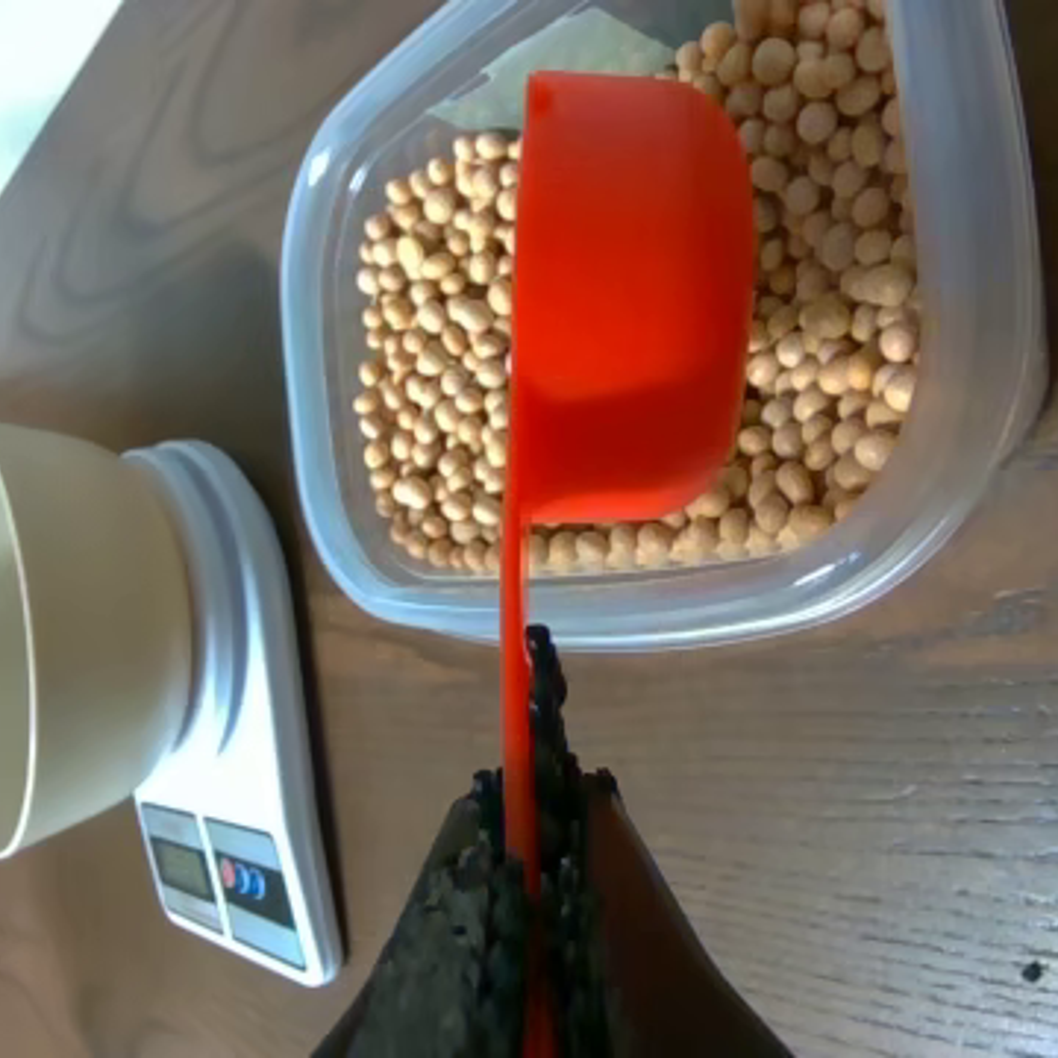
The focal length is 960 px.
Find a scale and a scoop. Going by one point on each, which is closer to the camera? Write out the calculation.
Scale: at (227, 794), depth ≈ 38.5 cm
Scoop: at (630, 283), depth ≈ 11.0 cm
Depths: 11.0 < 38.5
Closer: scoop
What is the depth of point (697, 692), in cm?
23.3
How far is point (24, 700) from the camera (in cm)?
42.5
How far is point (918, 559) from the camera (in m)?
0.124
